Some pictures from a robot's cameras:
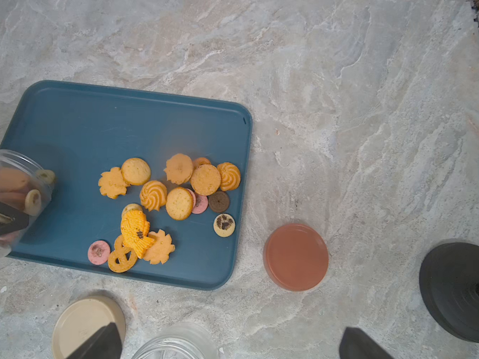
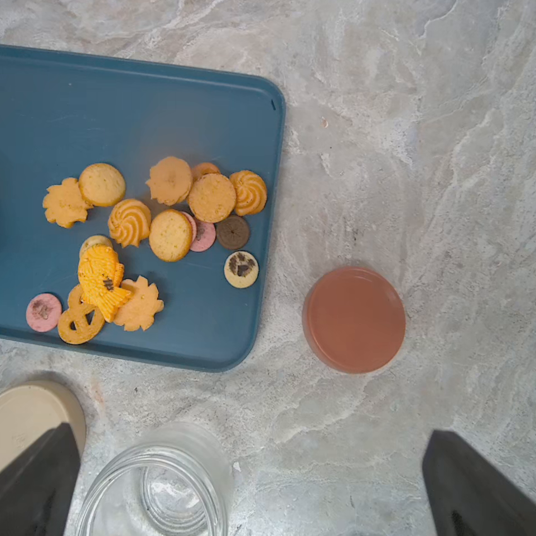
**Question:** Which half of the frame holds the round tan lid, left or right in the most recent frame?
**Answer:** left

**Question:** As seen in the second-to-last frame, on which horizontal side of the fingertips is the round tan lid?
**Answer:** left

